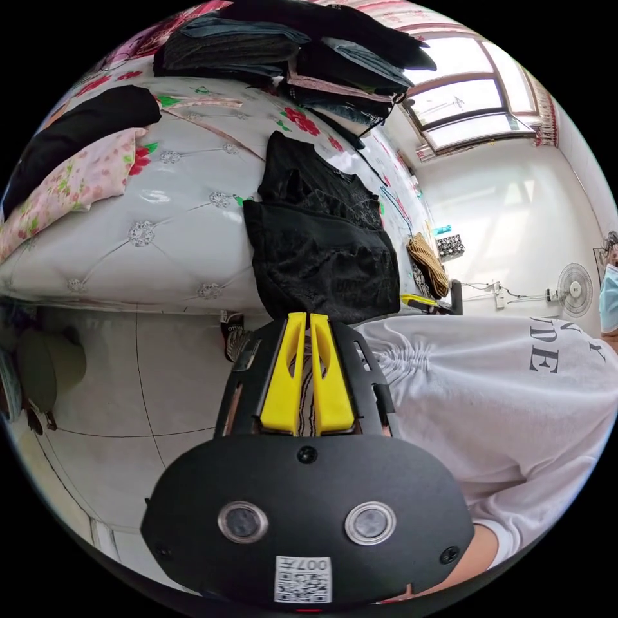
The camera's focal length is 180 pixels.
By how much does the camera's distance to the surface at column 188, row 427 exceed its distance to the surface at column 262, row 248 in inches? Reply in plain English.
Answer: By about 18 in.
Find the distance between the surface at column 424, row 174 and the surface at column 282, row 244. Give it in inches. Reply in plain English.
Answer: I get 101 in.
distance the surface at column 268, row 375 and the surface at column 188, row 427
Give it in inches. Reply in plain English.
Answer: Looks like 40 in.
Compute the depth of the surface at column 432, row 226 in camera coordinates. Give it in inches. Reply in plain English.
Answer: The camera is 63 in from the surface at column 432, row 226.
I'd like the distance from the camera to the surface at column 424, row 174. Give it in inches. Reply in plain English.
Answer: About 62 in.
